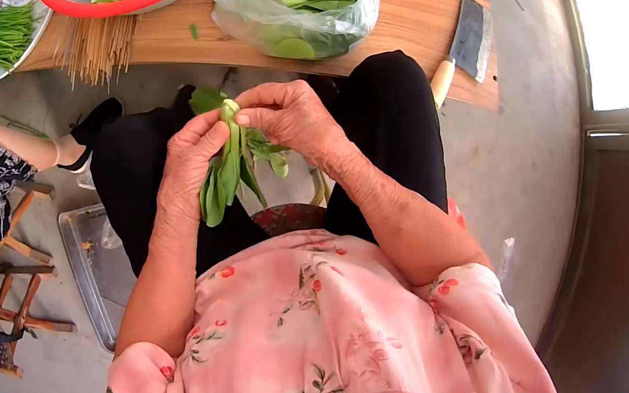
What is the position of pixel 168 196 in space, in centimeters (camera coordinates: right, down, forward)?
(-15.0, 0.1, 30.5)

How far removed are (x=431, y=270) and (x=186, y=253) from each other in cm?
26.0

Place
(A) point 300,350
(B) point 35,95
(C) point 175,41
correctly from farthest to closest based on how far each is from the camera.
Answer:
(B) point 35,95
(C) point 175,41
(A) point 300,350

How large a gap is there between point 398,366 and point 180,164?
0.274m

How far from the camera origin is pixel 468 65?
48.2cm

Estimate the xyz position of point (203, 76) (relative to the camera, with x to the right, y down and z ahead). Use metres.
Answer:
(-0.262, -0.292, 0.698)

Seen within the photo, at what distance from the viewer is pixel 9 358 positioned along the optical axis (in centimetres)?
45.0

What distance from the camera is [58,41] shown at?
15.95 inches

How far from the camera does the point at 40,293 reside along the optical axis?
71.3 centimetres

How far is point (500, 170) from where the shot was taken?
833 mm

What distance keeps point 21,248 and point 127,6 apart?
33.13 inches

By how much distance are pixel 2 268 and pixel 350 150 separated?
3.890 feet

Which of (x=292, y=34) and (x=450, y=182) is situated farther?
(x=450, y=182)

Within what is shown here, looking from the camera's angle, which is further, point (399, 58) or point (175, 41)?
point (175, 41)

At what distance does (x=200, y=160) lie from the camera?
0.314m

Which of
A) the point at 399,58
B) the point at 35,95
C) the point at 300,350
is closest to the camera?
the point at 300,350

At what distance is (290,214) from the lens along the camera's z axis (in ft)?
1.664

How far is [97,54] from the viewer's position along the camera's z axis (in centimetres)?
40.5

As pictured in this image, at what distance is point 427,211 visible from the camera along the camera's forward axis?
31.0 cm

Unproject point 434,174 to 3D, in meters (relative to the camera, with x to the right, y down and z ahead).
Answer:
(0.141, -0.024, 0.352)

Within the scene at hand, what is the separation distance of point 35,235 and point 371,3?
1.073 meters

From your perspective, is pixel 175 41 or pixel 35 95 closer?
pixel 175 41

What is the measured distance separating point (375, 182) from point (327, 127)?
0.230 feet
